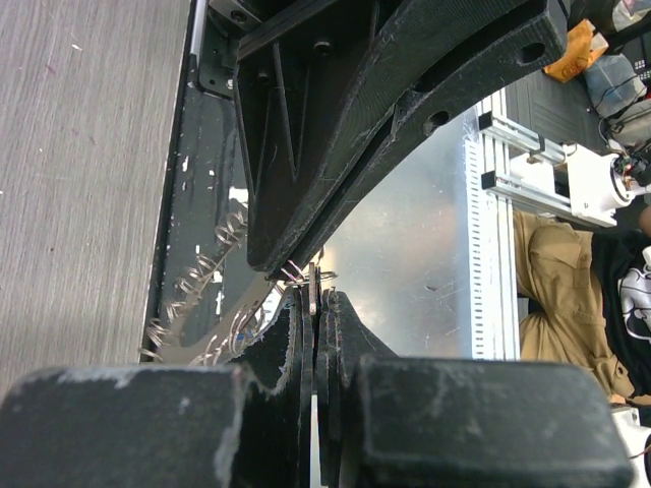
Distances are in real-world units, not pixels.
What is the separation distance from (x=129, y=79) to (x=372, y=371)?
45.9 centimetres

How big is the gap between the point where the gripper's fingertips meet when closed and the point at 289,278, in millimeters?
12

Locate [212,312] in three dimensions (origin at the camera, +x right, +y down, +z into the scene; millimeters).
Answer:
(-118, 69, 413)

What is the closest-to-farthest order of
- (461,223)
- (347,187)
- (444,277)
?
(347,187), (444,277), (461,223)

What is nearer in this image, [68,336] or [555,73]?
[68,336]

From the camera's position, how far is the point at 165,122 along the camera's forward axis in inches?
16.46

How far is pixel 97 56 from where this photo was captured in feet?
1.283

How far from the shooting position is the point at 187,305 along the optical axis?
0.401m

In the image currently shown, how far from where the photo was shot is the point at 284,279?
154 mm

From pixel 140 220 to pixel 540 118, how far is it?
2.714 meters

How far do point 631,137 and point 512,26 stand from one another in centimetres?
369.1

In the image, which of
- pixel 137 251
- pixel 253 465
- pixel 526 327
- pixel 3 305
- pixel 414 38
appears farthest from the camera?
pixel 526 327

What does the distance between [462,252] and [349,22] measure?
57.0 centimetres

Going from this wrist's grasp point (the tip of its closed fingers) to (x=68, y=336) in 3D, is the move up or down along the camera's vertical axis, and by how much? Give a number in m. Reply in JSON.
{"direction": "down", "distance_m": 0.060}

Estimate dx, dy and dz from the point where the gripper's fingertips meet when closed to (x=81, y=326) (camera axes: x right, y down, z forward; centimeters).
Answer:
(-21.4, 5.3, 20.2)

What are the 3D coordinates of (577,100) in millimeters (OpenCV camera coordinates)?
(1795, -1047, 2828)

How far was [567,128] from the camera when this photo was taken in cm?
267.2

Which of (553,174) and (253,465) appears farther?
(553,174)

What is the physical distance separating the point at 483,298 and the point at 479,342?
0.071 metres

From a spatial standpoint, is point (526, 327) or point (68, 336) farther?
point (526, 327)

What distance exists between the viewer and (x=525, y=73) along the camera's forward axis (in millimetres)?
123

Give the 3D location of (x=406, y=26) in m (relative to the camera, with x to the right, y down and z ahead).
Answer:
(0.020, -0.056, 0.101)

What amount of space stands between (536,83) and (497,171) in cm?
231.0

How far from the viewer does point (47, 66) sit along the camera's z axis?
0.367m

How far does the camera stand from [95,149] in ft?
1.240

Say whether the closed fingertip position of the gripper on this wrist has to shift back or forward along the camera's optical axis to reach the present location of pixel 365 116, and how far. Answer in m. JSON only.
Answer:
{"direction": "back", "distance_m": 0.029}

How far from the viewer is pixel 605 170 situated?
784 mm
